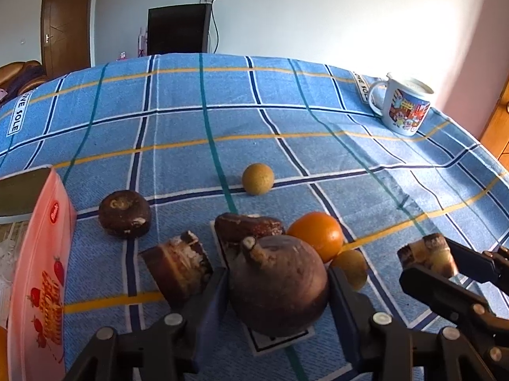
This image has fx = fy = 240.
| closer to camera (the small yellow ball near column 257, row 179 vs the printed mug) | small yellow ball |
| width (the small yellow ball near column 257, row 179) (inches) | 1 |
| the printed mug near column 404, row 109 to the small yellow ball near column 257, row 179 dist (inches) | 13 |
